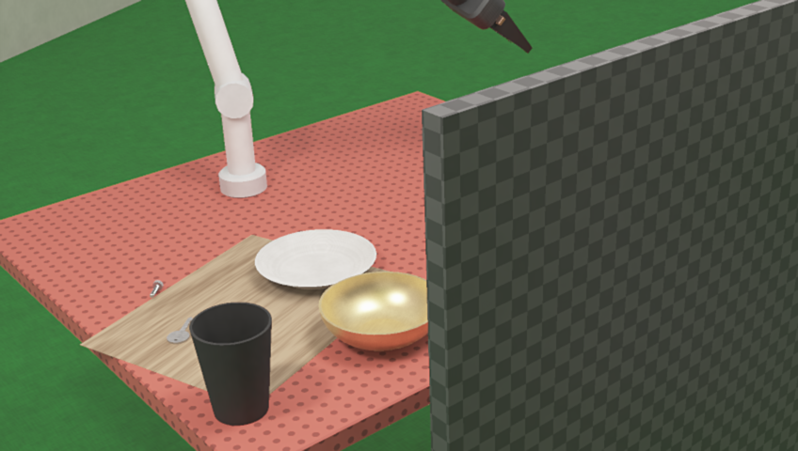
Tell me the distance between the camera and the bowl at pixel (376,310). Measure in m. 1.38 m
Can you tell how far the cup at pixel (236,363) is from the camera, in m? 1.14 m
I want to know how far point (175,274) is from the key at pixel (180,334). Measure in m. 0.17 m
